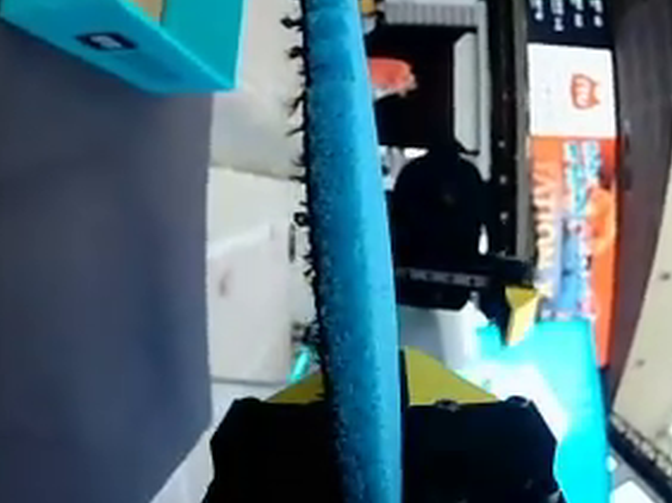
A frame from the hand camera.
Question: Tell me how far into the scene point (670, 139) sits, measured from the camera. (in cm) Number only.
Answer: 507.3

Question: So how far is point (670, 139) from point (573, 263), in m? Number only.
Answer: 2.365

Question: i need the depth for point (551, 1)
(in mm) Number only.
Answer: 6426

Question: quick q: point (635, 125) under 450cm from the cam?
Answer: no

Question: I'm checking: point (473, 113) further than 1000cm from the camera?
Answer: no

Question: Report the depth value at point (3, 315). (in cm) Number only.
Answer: 41.0

